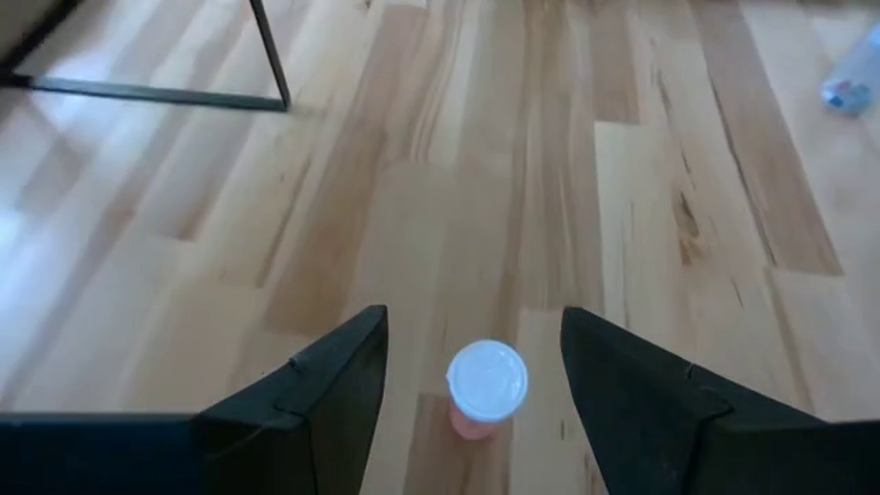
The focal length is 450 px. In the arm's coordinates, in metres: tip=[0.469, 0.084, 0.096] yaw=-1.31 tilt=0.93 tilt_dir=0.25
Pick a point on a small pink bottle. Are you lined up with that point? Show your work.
Small pink bottle: pixel (484, 388)
Where the gripper would land if lowered vertically: (473, 384)
Gap right in the image ~ 0.004 m
Gap up in the image ~ -0.001 m
Image right, in the arm's axes = (cos(yaw), sin(yaw)) = (cos(-1.31), sin(-1.31)) = (0.258, -0.966)
Image up, in the arm's axes = (-sin(yaw), cos(yaw)) = (0.966, 0.258)
Move = gap right * image right + gap up * image up = 0.004 * (0.258, -0.966) + (-0.001) * (0.966, 0.258) = (0.000, -0.004) m
New position = tip + move = (0.469, 0.084) + (0.000, -0.004) = (0.469, 0.080) m
Length of the move = sqrt(0.000**2 + (-0.004)**2) = 0.004 m
Lined up (within 0.02 m)? 0.004 < 0.02, so yes
